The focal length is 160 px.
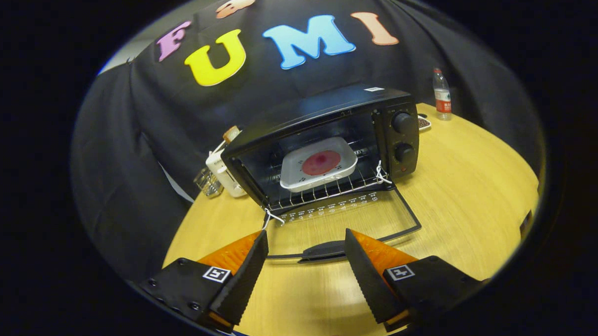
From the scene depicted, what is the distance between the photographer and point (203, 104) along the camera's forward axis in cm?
56.4

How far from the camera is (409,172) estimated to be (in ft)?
0.855

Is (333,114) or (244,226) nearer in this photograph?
(333,114)

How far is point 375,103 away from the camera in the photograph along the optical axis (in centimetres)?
19.2

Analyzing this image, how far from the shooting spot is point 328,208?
28.9cm

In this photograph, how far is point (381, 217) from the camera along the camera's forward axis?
23.3cm

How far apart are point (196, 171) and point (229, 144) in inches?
25.08

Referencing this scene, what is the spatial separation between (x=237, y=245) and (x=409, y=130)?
0.280 m

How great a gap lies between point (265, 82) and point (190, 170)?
0.647m

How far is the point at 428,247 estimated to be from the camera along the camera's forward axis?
14.7 centimetres

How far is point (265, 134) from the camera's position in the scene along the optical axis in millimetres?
225

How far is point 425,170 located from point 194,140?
89.6 cm

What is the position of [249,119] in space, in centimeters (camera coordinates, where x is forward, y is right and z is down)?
(62.8, -21.1, -23.8)

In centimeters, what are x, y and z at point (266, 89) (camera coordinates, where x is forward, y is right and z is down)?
(56.4, -13.6, -36.5)

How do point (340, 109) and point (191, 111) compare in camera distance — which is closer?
point (340, 109)

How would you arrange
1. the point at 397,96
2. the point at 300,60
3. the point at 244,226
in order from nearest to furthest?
1. the point at 397,96
2. the point at 244,226
3. the point at 300,60

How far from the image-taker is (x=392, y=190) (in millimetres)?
269

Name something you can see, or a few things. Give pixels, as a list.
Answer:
- wire rack (329, 189)
- cord (270, 214)
- round light-wood desk (463, 185)
- small clear glass jar (208, 182)
- red label (444, 108)
